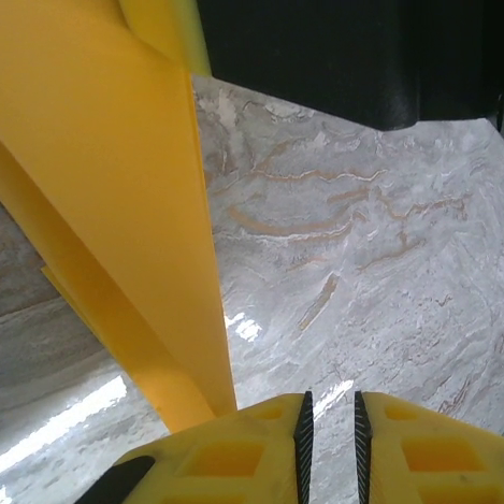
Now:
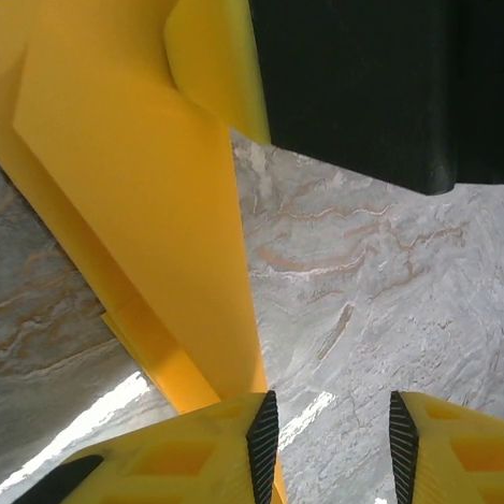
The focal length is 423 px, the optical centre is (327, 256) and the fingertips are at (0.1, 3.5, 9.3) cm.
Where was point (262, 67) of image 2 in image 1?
out of view
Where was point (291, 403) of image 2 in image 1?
[269, 374]
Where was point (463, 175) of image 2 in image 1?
[427, 111]
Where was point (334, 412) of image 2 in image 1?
[318, 386]
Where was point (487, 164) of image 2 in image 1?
[454, 98]
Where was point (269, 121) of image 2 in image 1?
[207, 49]
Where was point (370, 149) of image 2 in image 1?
[316, 78]
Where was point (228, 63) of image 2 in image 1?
out of view
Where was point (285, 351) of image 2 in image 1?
[261, 319]
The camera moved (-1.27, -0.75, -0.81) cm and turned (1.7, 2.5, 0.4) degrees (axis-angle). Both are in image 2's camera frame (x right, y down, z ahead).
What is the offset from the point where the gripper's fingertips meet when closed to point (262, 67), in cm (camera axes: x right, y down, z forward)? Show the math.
Same point in image 1: out of view, so can't triangulate
Estimated depth ≈ 7.4 cm
Right of the camera = (x − centre x) × depth ÷ focal length = (262 − 327) × 7.4 ÷ 423 = -1.1 cm
Down from the camera = (y − centre y) × depth ÷ focal length = (67 − 256) × 7.4 ÷ 423 = -3.3 cm
From the fingertips = (right, down, depth) − fingertips = (-1.1, -3.3, 7.4) − (0.1, 3.5, 9.3) = (-1.2, -6.8, -1.9) cm
If I closed now, would that point be between the fingertips? no
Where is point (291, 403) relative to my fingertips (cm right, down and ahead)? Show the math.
Same point in image 1: (269, 374)
Lens distortion: small
Corrected for the turn = (269, 374) rotated by (-1.7, -2.5, -0.4) degrees = (250, 389)
Parallax in x = 250 − 291 = -41 px
Pixels from centre = 250 − 327 = -77 px
Depth = (focal length × move right − pixels from centre × move ahead) ÷ parallax = (423 × (-1.27) − (-77) × (-0.81)) ÷ (-41) = (-537.21 − 62.37) ÷ (-41) = -599.58 ÷ (-41) = 14.6 cm
Right of the camera = (x − centre x) × depth ÷ focal length = (291 − 327) × 14.6 ÷ 423 = -1.2 cm
Down from the camera = (y − centre y) × depth ÷ focal length = (403 − 256) × 14.6 ÷ 423 = 5.1 cm
From the fingertips = (right, down, depth) − fingertips = (-1.2, 5.1, 14.6) − (0.1, 3.5, 9.3) = (-1.3, 1.6, 5.3) cm
If I closed now, would that point be between the fingertips? no
